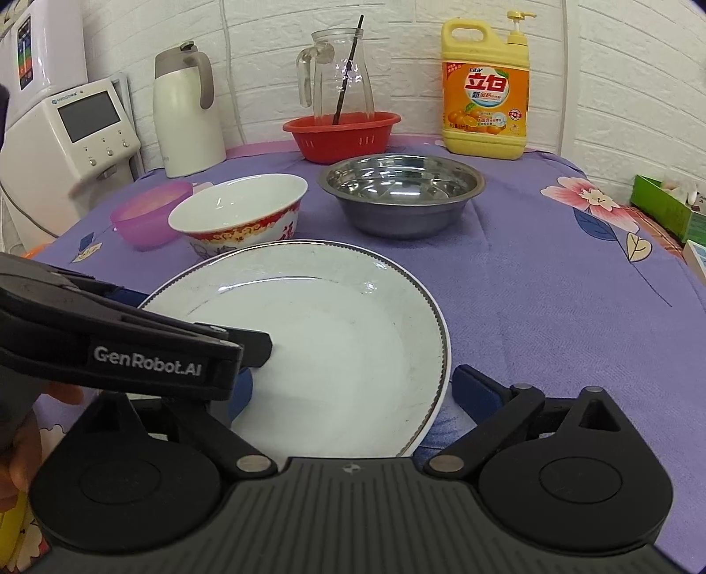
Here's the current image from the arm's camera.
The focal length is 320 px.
Checking: how far is point (592,102) from the steel bowl located at (402,186)? In meters, please. Leave out the unit. -> 0.538
Estimate the distance from the camera to the steel bowl located at (402,186). In meters, please. Leave out the unit. -> 0.304
Is point (253,202) in front of the white plate located at (336,309), as seen from the camera? -> No.
